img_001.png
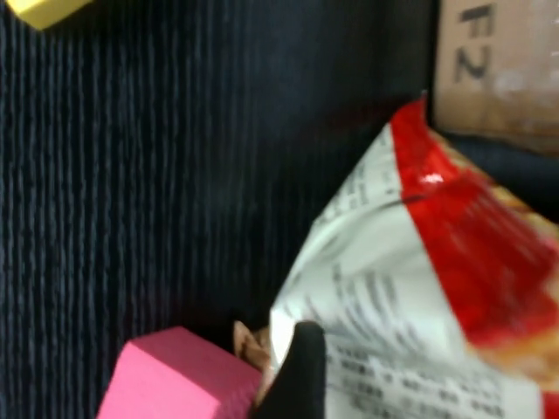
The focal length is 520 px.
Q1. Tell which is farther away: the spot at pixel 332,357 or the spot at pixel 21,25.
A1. The spot at pixel 21,25 is farther.

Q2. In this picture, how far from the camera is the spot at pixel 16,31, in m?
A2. The camera is 0.167 metres from the spot at pixel 16,31.

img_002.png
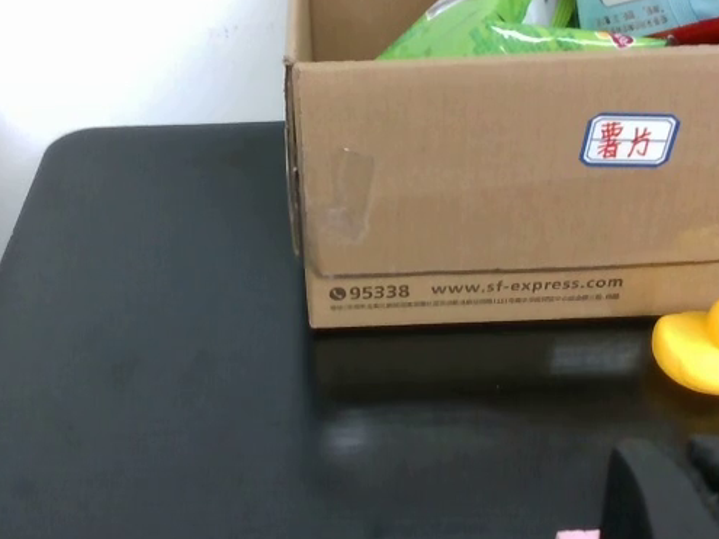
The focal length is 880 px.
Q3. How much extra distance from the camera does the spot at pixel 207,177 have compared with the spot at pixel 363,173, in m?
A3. About 0.173 metres further away.

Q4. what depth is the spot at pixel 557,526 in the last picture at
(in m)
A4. The depth is 0.354 metres.

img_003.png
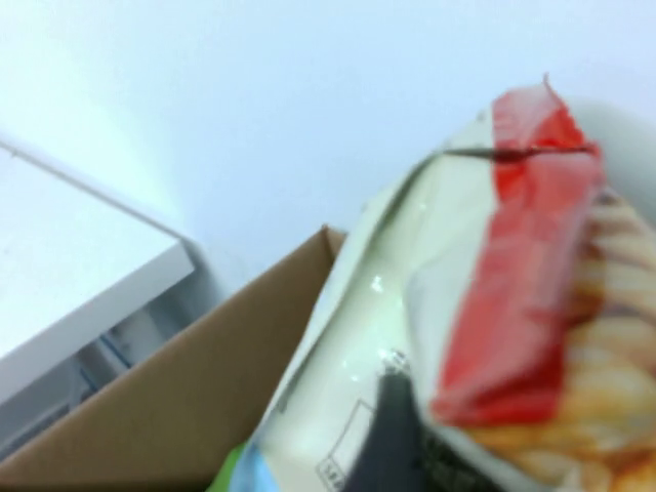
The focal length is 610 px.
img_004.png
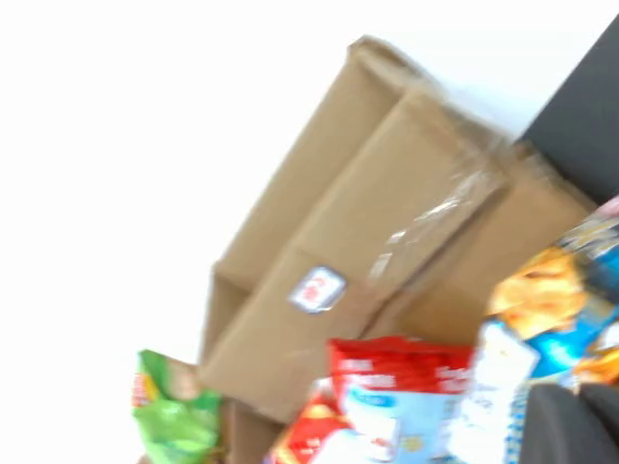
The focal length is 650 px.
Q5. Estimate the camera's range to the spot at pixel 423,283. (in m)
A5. Depth: 0.451 metres.

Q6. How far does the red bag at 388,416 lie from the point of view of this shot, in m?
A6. About 0.414 metres.

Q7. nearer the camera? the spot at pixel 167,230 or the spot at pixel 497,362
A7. The spot at pixel 497,362, I think.

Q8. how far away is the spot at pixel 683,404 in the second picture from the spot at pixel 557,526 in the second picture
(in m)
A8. Straight line: 0.096 metres.

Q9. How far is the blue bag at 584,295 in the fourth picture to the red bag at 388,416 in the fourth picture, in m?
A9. Somewhere around 0.140 metres.

